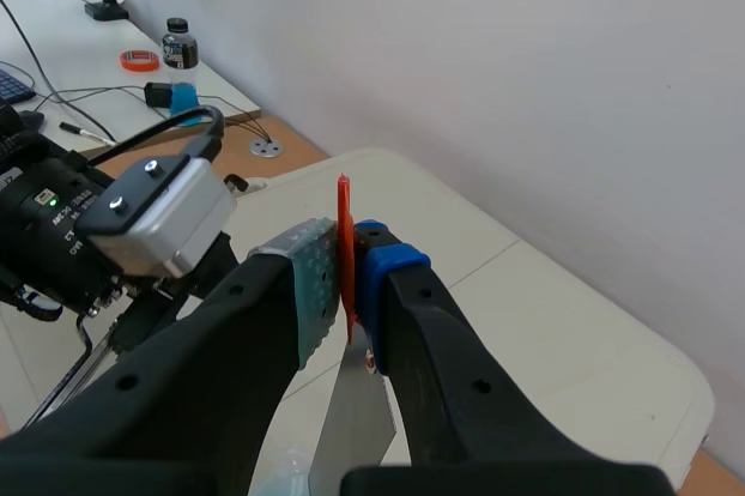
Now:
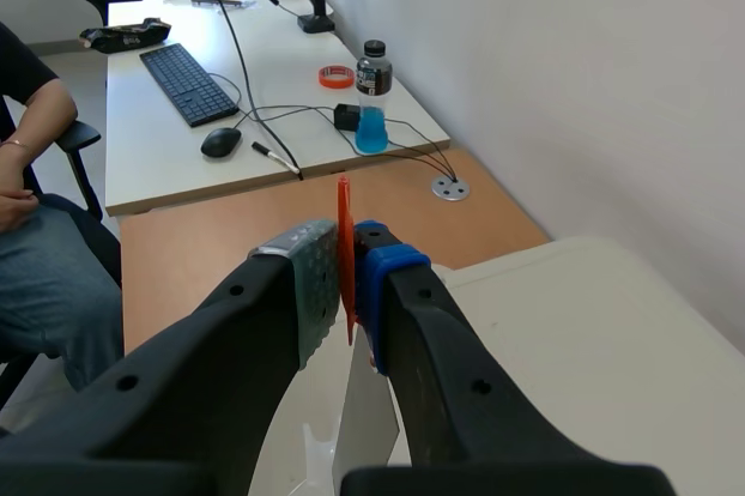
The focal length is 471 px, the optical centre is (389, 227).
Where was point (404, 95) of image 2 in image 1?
[210, 74]
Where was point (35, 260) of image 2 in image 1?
out of view
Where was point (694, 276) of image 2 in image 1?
[450, 176]
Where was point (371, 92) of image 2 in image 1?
[180, 66]
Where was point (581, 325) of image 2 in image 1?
[368, 200]
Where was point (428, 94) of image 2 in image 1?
[234, 72]
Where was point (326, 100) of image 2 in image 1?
[133, 80]
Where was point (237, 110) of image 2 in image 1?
[34, 94]
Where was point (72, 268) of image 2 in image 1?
out of view
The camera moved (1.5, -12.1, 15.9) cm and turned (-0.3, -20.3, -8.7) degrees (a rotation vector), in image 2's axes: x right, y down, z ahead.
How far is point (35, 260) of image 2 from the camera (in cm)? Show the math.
In image 1: out of view, so can't triangulate
Depth by eye ≈ 91.9 cm
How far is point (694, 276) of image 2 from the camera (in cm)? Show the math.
In image 1: (450, 176)
Lens distortion: small
With the camera's turn undone = (450, 176) rotated by (0.3, 20.3, 8.7) degrees = (644, 192)
Shift in y = 192 - 276 = -84 px
Pixels from centre = 192 - 227 = -35 px
Depth = (focal length * move down - pixels from centre * move ahead) / shift = (471 * (-12.1) - (-35) * 15.9) / (-84) = (-5699.1 - (-556.5)) / (-84) = -5142.6 / (-84) = 61.2 cm
